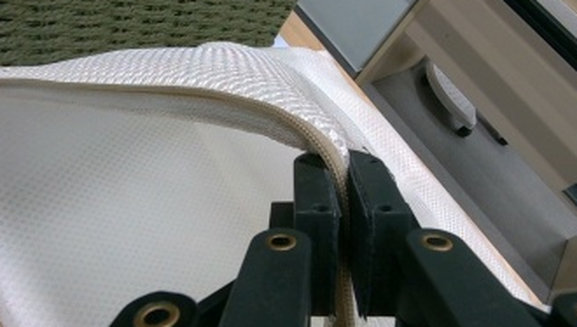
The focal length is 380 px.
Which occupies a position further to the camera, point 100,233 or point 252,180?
point 252,180

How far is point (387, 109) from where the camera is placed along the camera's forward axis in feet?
5.324

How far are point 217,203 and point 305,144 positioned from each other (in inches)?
7.34

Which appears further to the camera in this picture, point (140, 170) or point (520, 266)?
point (520, 266)

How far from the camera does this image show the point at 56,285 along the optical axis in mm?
209

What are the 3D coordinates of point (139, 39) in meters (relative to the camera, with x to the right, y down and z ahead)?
(-0.115, -0.096, 0.296)

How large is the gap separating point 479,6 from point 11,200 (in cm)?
135.9

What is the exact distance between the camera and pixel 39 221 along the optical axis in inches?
8.75

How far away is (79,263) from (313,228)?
0.194 metres

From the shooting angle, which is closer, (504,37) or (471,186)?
(504,37)

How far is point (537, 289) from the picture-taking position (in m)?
1.401

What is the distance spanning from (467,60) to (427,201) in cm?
108.5

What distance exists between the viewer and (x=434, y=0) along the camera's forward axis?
128.9 cm

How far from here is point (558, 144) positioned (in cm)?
117.1

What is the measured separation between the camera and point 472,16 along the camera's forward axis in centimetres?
122.2

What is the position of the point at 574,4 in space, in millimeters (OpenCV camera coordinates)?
(773, -430, 985)

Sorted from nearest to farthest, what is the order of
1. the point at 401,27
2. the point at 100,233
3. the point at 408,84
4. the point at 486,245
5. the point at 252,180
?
the point at 100,233 < the point at 252,180 < the point at 486,245 < the point at 401,27 < the point at 408,84

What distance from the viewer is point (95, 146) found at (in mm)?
260

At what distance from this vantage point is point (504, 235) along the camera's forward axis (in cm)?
150.0

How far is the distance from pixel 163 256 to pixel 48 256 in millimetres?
62

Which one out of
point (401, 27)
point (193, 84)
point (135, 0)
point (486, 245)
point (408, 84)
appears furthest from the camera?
point (408, 84)

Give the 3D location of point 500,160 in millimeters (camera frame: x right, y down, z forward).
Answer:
(1044, -17, 1822)

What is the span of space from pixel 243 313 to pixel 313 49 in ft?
1.553
